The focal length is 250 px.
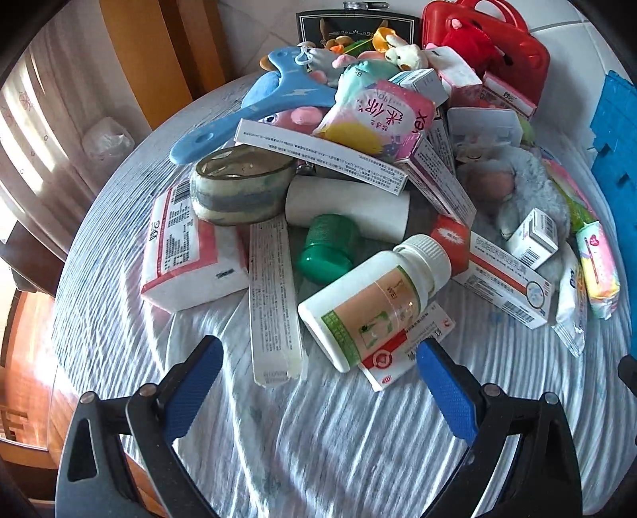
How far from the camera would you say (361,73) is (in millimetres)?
145

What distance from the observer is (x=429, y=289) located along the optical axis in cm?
14.5

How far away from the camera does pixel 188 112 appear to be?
0.419 metres

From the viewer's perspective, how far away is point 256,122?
13.1 cm

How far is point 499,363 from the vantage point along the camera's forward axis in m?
0.140

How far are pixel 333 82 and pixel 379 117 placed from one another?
0.122 metres

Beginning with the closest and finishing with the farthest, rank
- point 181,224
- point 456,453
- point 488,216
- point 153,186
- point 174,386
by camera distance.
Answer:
point 174,386, point 456,453, point 181,224, point 488,216, point 153,186

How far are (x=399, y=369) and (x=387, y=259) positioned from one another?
0.074 m

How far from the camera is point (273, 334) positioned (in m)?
0.160

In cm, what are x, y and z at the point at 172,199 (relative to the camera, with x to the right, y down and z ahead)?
(-13.4, -6.4, 19.1)

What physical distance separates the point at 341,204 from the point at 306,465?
0.181m

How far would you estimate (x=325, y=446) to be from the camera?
0.128 meters

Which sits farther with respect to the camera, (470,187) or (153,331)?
(470,187)

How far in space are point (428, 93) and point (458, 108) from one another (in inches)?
1.71

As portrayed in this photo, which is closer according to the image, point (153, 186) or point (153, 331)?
point (153, 331)

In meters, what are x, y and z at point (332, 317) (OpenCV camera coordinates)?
(0.008, 0.026, 0.128)

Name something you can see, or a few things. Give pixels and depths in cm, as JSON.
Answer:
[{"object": "striped white cloth", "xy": [318, 437], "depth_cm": 13.2}, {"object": "white plastic pill bottle", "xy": [374, 298], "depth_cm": 12.9}]

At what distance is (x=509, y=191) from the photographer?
0.569 ft
